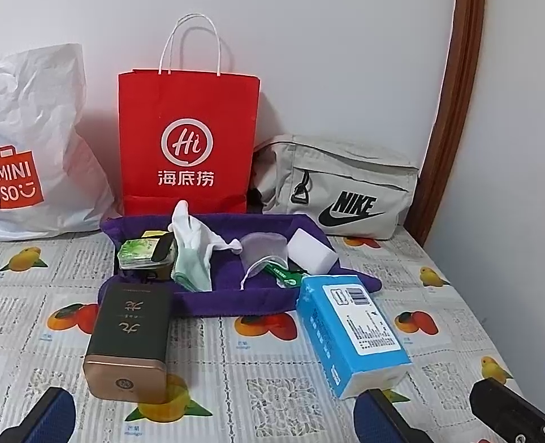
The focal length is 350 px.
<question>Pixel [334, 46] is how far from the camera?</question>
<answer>about 0.670 m</answer>
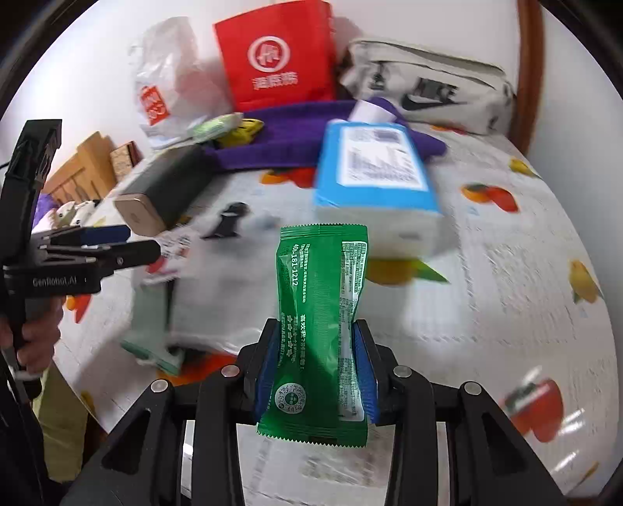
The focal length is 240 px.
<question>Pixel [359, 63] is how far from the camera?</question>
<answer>about 0.344 m</answer>
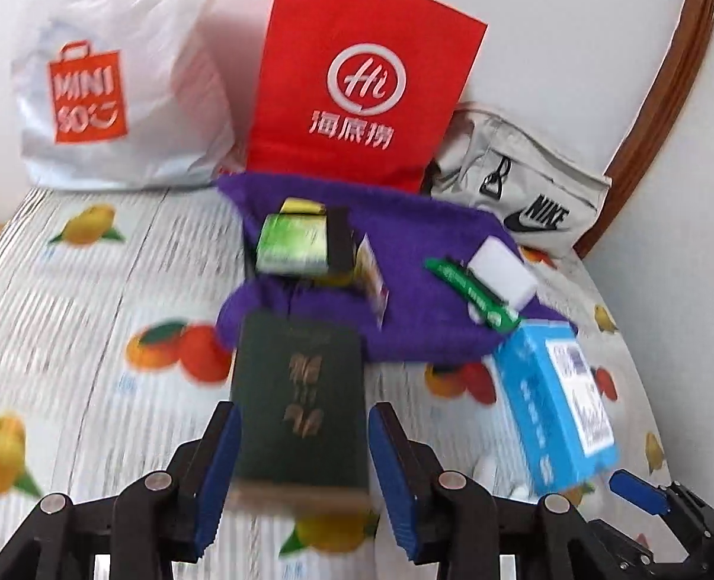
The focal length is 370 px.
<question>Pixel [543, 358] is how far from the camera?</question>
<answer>about 0.296 m</answer>
